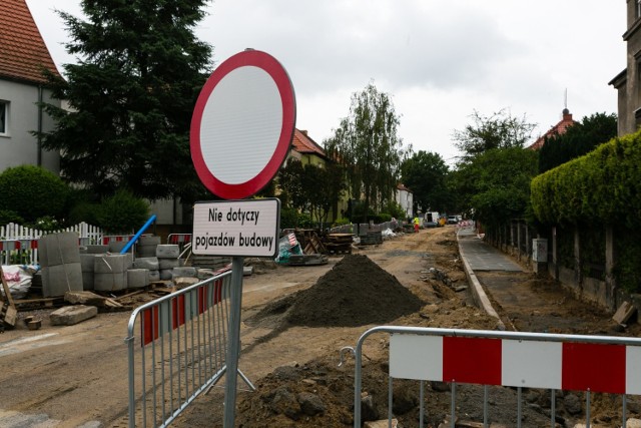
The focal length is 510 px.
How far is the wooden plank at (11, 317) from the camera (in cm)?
893.8
